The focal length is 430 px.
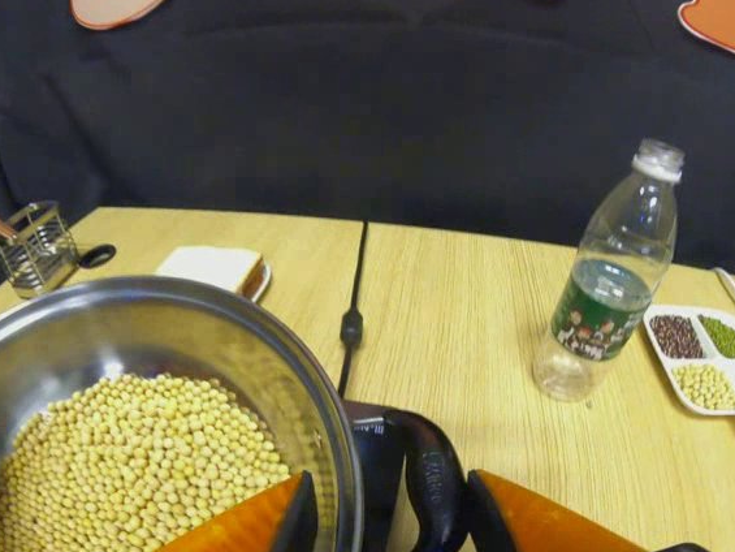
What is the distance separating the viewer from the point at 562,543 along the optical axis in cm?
7.2

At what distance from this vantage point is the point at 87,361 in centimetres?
21.7

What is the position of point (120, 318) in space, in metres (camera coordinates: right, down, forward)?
(-0.143, 0.023, 0.218)

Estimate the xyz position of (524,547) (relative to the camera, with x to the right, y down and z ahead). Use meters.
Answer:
(0.036, 0.067, 0.073)

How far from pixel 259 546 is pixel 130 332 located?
0.184 meters

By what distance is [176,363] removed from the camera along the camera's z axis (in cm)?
22.6

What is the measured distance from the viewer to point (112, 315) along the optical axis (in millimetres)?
217

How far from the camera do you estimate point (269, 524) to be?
0.301 ft

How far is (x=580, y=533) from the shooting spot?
76 millimetres

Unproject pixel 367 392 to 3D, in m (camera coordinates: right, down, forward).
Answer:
(0.000, 0.101, 0.320)

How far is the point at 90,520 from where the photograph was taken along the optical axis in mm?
142

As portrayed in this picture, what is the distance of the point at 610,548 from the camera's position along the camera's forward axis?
0.215 feet

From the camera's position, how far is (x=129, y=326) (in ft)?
0.720
